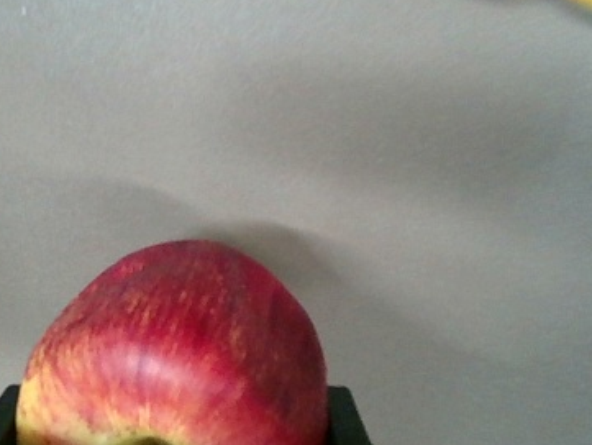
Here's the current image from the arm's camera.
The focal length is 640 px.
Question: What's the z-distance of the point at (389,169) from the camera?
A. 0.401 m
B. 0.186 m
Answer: B

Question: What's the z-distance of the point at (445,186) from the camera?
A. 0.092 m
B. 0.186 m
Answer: B

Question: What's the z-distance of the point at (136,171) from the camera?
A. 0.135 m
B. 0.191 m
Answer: B

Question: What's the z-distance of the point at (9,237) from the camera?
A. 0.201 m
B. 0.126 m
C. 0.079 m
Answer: A

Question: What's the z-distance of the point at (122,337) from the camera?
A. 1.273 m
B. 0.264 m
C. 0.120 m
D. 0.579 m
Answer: C

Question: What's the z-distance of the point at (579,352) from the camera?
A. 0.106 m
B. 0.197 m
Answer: B

